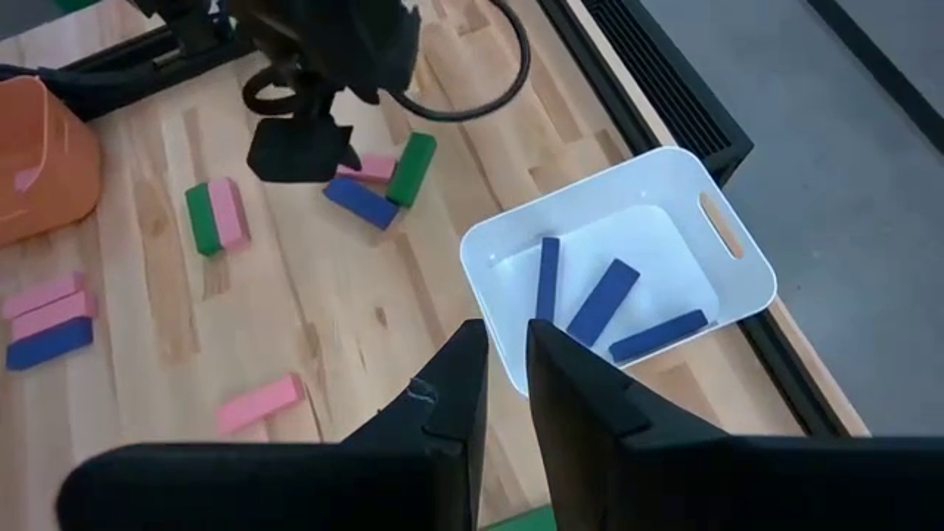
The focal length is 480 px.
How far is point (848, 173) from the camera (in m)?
1.280
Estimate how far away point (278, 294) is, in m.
0.455
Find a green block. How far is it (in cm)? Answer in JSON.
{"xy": [407, 177], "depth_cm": 46.2}
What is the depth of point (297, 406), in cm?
41.8
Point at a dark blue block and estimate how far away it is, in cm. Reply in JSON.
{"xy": [680, 326], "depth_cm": 37.0}
